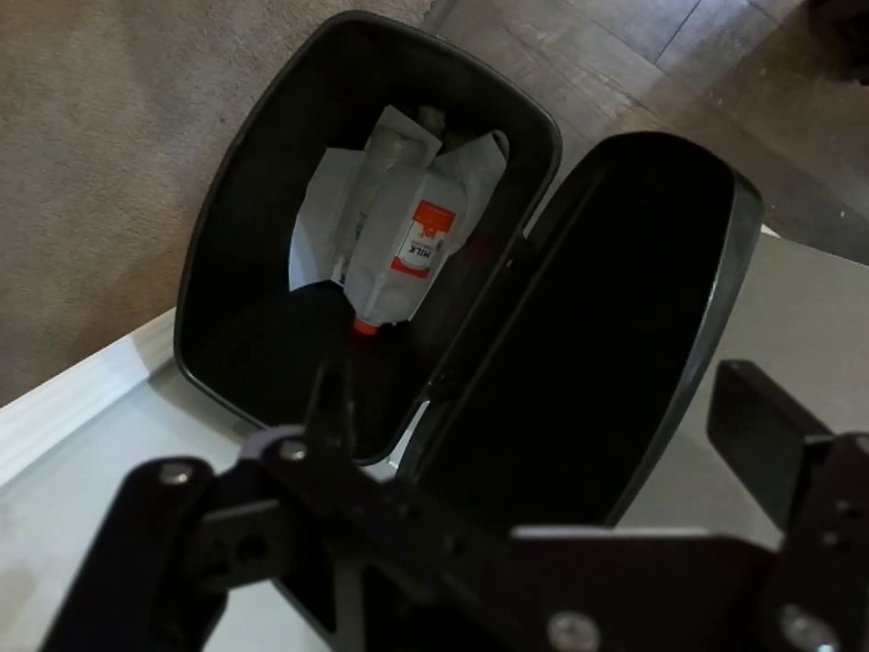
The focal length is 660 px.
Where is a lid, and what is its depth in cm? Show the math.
Position in the image: (582, 336)
Edges: (509, 524), (696, 144)
Apparent size = sqrt((696 - 509)^2 + (524 - 144)^2) = 424 px
Physical size ≈ 28.7 cm
Depth = focal length * physical size / apparent size = 660 * 28.7 / 424 = 44.7 cm
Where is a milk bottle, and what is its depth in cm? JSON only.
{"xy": [409, 244], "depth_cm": 90.5}
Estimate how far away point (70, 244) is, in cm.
120.7
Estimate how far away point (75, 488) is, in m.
0.531
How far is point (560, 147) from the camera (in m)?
0.574
